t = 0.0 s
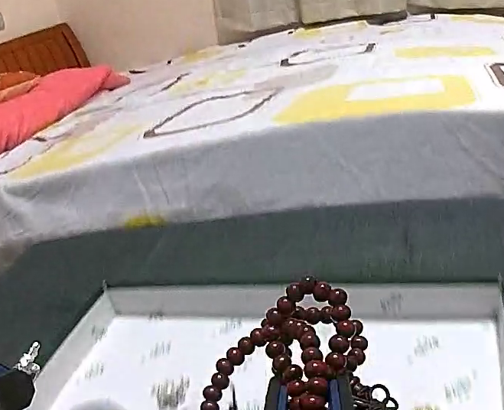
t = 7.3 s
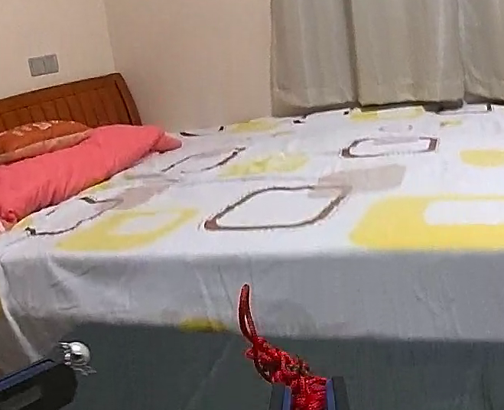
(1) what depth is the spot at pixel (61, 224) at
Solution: around 98.9 cm
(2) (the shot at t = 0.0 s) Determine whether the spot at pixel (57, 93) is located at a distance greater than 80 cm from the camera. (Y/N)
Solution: Y
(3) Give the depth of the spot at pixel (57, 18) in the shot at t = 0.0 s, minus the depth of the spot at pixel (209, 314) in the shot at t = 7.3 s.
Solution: 159.3 cm
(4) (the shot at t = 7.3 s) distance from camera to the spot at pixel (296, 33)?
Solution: around 185.0 cm
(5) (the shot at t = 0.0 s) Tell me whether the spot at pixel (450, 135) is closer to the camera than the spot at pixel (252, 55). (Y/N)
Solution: Y
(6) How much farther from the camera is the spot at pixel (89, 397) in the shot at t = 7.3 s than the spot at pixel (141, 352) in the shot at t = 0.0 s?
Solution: 12.0 cm
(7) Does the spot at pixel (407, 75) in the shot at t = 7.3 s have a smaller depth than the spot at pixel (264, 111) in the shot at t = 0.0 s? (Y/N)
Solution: N
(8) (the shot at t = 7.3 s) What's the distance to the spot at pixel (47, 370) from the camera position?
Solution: around 16.6 cm
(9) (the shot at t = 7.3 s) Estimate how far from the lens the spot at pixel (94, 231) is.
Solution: around 88.8 cm
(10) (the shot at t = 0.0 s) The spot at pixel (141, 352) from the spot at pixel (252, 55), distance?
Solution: around 123.9 cm
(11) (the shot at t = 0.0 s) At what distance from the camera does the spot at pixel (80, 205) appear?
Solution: around 70.9 cm
